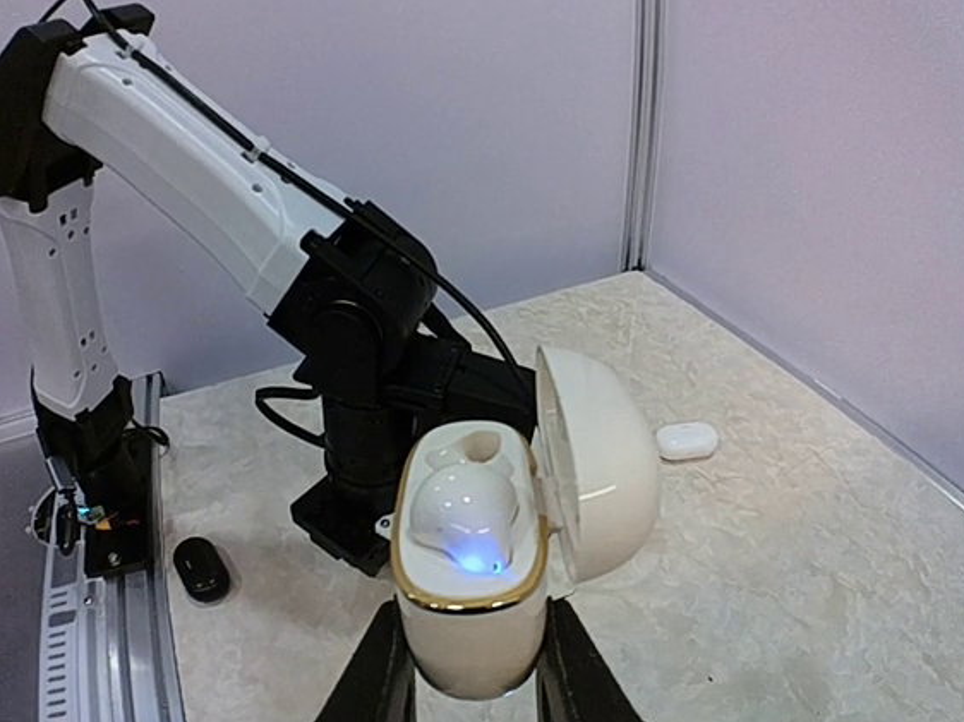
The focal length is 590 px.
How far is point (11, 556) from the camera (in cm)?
42.3
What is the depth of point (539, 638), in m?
0.077
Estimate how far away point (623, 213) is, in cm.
88.5
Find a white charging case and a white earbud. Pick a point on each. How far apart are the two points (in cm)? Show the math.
White charging case: at (585, 482), depth ≈ 7.2 cm
White earbud: at (467, 503), depth ≈ 7.4 cm
Difference across the image ≈ 1.5 cm
Depth difference = 7.4 - 7.2 = 0.2 cm
Total distance = √(difference across the image² + depth difference²) = √(1.5² + 0.2²) = 1.5 cm
